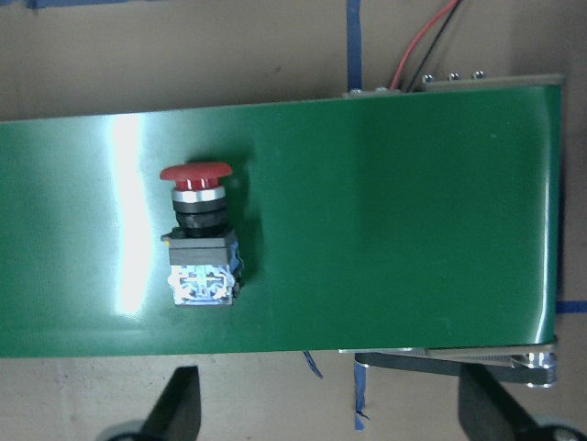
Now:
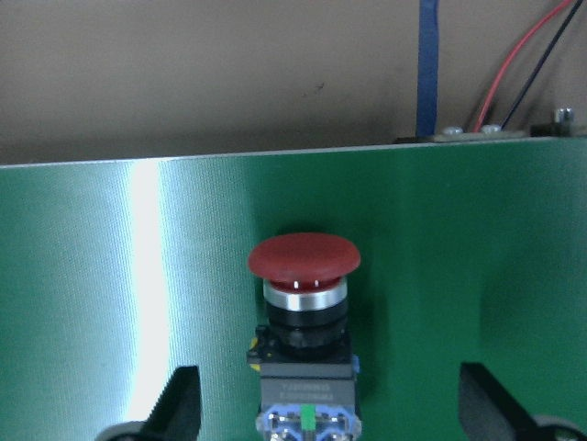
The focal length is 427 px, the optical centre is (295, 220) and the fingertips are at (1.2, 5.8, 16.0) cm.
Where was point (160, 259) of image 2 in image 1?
[132, 179]
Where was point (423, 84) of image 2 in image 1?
[351, 66]
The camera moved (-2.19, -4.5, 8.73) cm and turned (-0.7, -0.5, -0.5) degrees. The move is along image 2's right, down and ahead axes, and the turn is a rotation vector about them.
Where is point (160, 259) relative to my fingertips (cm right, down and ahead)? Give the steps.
Same point in image 1: (132, 179)
Lens distortion: small
Without the rotation = (132, 179) rotated by (0.7, 0.5, 0.5) degrees = (136, 172)
Disparity in y = 172 - 259 = -87 px
Pixels from centre = 172 - 220 = -48 px
Depth = (focal length × move down - pixels from centre × move ahead) / disparity = (427 × (-4.5) - (-48) × 8.73) / (-87) = (-1921.5 - (-419.04)) / (-87) = -1502.46 / (-87) = 17.3 cm
Right of the camera = (x - centre x) × depth / focal length = (160 - 295) × 17.3 / 427 = -5.5 cm
Down from the camera = (y - centre y) × depth / focal length = (259 - 220) × 17.3 / 427 = 1.6 cm
Offset = (right, down, depth) - fingertips = (-5.5, 1.6, 17.3) - (1.2, 5.8, 16.0) = (-6.7, -4.2, 1.3) cm
Between the fingers? no
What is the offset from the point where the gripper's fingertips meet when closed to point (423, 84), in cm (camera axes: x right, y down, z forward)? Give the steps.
Same point in image 1: (351, 66)
Lens distortion: small
Without the rotation = (351, 66) rotated by (0.7, 0.5, 0.5) degrees = (356, 60)
Disparity in x = 356 - 423 = -67 px
Pixels from centre = 356 - 295 = 61 px
Depth = (focal length × move right - pixels from centre × move ahead) / disparity = (427 × (-2.19) - 61 × 8.73) / (-67) = (-935.13 - 532.53) / (-67) = -1467.66 / (-67) = 21.9 cm
Right of the camera = (x - centre x) × depth / focal length = (423 - 295) × 21.9 / 427 = 6.6 cm
Down from the camera = (y - centre y) × depth / focal length = (84 - 220) × 21.9 / 427 = -7.0 cm
Offset = (right, down, depth) - fingertips = (6.6, -7.0, 21.9) - (1.2, 5.8, 16.0) = (5.4, -12.8, 5.9) cm
Between the fingers? no
